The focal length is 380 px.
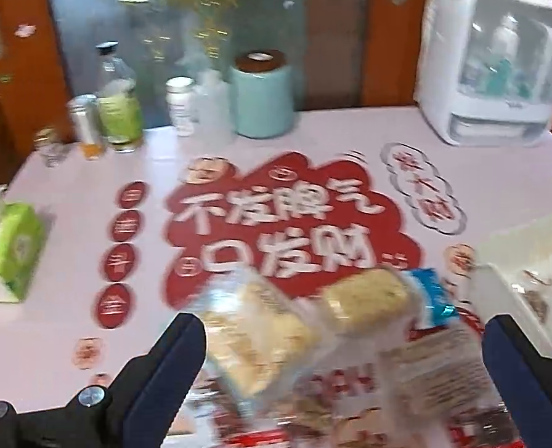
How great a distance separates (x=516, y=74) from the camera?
0.516 metres

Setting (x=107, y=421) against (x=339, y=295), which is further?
(x=339, y=295)

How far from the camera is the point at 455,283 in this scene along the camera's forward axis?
1.320ft

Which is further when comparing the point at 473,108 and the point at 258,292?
the point at 473,108

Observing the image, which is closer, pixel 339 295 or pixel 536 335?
pixel 536 335

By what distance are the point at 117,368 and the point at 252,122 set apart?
43.0 cm

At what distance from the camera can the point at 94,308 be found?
0.405 meters

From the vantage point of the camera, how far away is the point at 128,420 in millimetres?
70

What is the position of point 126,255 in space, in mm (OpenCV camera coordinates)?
(-194, 41, 462)

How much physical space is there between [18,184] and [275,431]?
24.62 inches

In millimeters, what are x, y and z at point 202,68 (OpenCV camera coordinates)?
(-141, -281, 644)

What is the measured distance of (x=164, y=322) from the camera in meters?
0.391

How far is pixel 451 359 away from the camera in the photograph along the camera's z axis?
293 millimetres

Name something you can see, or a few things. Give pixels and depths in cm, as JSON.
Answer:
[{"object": "yellowish crispy block", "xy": [373, 300], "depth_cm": 36.2}, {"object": "blue packet", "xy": [431, 298], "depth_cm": 36.5}, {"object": "bench", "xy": [52, 291], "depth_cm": 42.3}, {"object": "small dark packet", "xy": [490, 421], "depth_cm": 27.0}]

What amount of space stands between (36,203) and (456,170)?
0.700 meters

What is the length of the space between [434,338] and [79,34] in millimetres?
725

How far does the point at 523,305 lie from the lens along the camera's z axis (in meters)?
0.279

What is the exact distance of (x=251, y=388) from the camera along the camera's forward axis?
1.021 feet
